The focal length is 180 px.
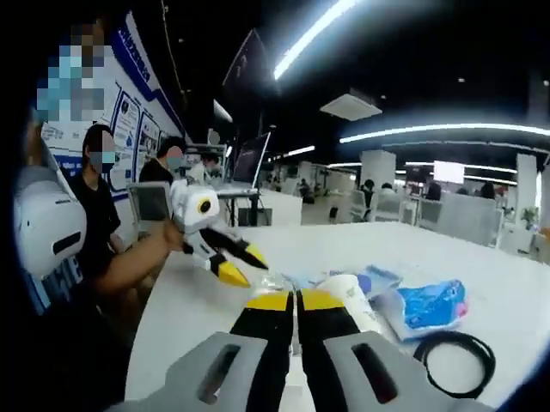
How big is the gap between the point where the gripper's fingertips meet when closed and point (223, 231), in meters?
0.175

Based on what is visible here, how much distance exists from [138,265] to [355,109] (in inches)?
148.99

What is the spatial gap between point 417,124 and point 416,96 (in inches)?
46.49

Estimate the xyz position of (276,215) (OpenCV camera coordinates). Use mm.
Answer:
(-179, 74, 2194)

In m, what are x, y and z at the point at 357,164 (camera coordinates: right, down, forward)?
(2.190, -1.512, 5.684)

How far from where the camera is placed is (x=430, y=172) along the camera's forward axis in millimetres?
2771

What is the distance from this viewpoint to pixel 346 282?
0.616 feet

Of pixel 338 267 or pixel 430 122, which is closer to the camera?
pixel 338 267

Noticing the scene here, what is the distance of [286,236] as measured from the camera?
0.646 m

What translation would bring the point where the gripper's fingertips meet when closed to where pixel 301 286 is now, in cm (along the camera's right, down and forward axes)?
(0.6, 7.7, 16.9)

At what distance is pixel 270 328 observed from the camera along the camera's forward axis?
0.068 meters

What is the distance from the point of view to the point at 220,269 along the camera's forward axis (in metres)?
0.214

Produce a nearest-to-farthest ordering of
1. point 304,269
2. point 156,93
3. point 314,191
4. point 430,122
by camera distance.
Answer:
point 304,269 → point 156,93 → point 430,122 → point 314,191

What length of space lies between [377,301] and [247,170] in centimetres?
74.3

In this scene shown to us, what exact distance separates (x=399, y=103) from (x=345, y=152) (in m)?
2.969

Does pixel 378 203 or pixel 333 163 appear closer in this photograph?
pixel 378 203

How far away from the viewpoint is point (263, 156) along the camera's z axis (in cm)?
72.2

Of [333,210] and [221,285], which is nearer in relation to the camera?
[221,285]

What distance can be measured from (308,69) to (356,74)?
77.9 cm

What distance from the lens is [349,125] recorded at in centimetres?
434.2

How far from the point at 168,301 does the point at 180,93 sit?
4.246m

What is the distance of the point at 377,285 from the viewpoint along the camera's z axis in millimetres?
290

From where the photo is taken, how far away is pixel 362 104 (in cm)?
275.6

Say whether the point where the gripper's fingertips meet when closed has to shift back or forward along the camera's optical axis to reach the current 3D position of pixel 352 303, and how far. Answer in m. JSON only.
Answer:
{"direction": "forward", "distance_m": 0.040}

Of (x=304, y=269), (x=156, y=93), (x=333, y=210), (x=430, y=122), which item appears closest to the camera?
(x=304, y=269)

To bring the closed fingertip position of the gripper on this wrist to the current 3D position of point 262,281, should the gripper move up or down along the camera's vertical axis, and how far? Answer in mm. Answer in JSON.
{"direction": "down", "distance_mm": 42}

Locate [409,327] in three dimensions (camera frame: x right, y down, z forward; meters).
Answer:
(0.149, 0.149, 0.158)
